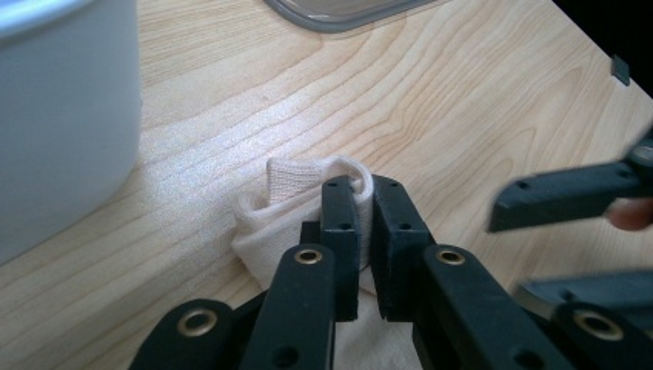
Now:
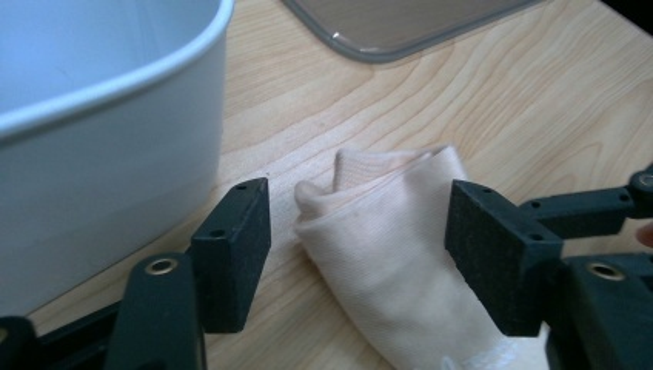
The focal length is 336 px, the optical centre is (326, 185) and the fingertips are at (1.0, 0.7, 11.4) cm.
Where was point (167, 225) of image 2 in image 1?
[81, 214]
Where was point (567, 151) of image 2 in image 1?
[506, 135]
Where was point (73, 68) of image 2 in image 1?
out of view
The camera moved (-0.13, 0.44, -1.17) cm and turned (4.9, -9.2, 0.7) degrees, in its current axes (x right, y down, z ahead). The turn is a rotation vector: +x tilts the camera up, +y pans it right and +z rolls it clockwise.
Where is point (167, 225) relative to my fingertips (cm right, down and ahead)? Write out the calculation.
Same point in image 1: (81, 214)
Lens distortion: small
With the camera's turn undone = (81, 214) rotated by (-4.9, 9.2, -0.7) degrees = (154, 242)
Shift in y = 242 - 225 = 17 px
Pixels from centre = 242 - 185 = 57 px
Depth = (focal length · move down - pixels from centre · move ahead) / shift = (336 · 0.44 - 57 · (-1.17)) / 17 = (147.84 - (-66.69)) / 17 = 214.53 / 17 = 12.6 cm
Right of the camera = (x - centre x) · depth / focal length = (167 - 326) · 12.6 / 336 = -6.0 cm
Down from the camera = (y - centre y) · depth / focal length = (225 - 185) · 12.6 / 336 = 1.5 cm
From the fingertips = (right, down, depth) - fingertips = (-6.0, 1.5, 12.6) - (1.0, 0.7, 11.4) = (-7.0, 0.8, 1.2) cm
Would closing now pinch that exact spot? no
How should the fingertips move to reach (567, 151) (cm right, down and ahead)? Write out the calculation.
Same point in image 1: (506, 135)
Lens distortion: small, but the shift is too small to rely on once the turn is undone
Estimated depth ≈ 21.0 cm
Right of the camera = (x - centre x) · depth / focal length = (567 - 326) · 21.0 / 336 = 15.1 cm
Down from the camera = (y - centre y) · depth / focal length = (151 - 185) · 21.0 / 336 = -2.1 cm
From the fingertips = (right, down, depth) - fingertips = (15.1, -2.1, 21.0) - (1.0, 0.7, 11.4) = (14.1, -2.8, 9.6) cm
Would closing now pinch that exact spot? no
